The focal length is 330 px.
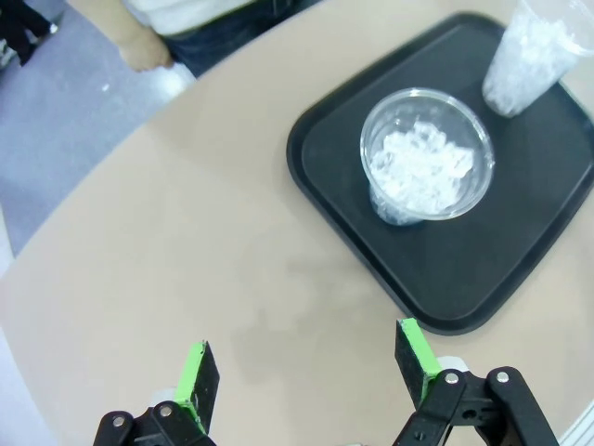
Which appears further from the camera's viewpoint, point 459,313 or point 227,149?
point 227,149

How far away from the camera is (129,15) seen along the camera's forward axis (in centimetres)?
40.3

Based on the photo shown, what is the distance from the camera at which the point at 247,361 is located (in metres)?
0.307

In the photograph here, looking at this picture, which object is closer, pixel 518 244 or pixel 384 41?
pixel 518 244

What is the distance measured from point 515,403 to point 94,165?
1.755 m

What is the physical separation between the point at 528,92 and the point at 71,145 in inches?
75.25

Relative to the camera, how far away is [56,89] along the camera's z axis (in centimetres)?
151.3

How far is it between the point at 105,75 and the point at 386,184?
1.920 m

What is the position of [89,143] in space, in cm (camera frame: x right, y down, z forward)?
(-109.4, -49.7, 141.4)

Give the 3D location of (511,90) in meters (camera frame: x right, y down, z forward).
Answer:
(0.205, -0.148, 0.262)

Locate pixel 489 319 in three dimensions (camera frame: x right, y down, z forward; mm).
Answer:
(185, 78, 293)

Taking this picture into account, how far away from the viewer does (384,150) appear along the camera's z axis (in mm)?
239

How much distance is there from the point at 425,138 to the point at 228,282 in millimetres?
219

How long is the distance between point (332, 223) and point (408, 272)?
8.6 centimetres

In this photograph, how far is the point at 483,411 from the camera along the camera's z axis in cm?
8.7

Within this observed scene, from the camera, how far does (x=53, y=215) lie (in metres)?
0.350

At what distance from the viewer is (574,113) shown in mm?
306

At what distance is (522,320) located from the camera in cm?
28.8

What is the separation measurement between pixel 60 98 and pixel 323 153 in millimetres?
2032

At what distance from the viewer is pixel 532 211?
0.301 meters

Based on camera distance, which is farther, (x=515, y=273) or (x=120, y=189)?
(x=120, y=189)
